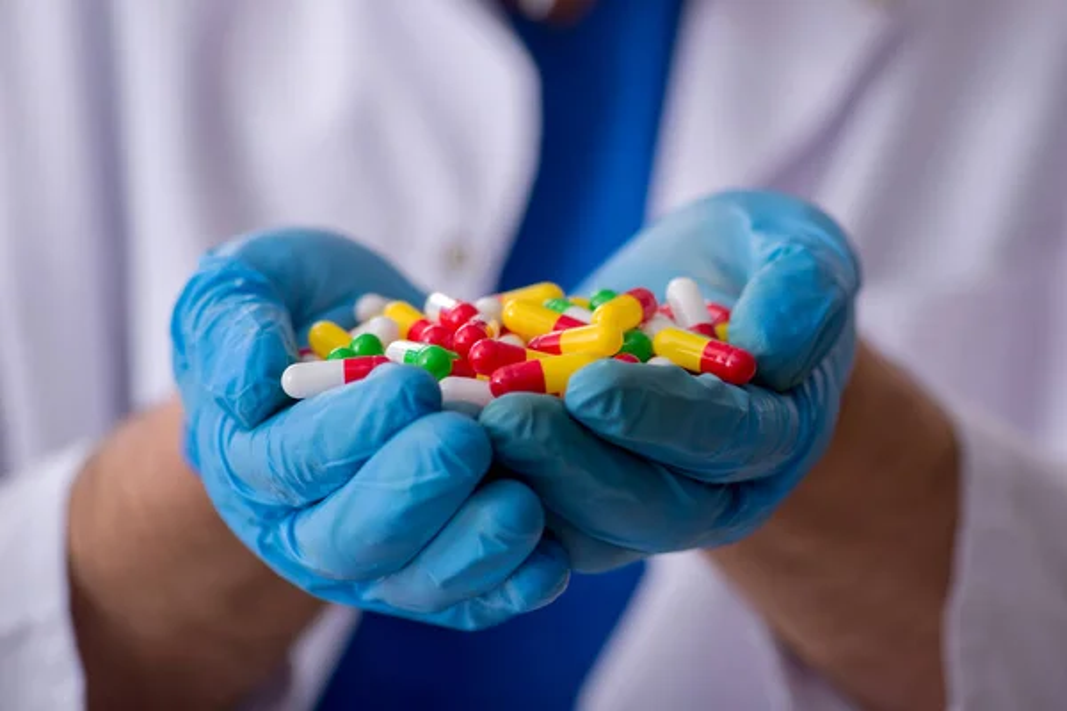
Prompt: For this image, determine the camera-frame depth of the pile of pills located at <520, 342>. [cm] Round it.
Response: 33 cm

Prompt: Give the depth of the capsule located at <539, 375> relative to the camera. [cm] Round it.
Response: 29 cm

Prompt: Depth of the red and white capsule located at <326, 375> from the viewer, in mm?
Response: 291 mm

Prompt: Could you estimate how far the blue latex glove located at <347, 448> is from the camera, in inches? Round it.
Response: 11 in

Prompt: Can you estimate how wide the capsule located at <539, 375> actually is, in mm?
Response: 6 mm

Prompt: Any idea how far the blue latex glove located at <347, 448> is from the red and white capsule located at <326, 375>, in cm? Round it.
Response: 2 cm

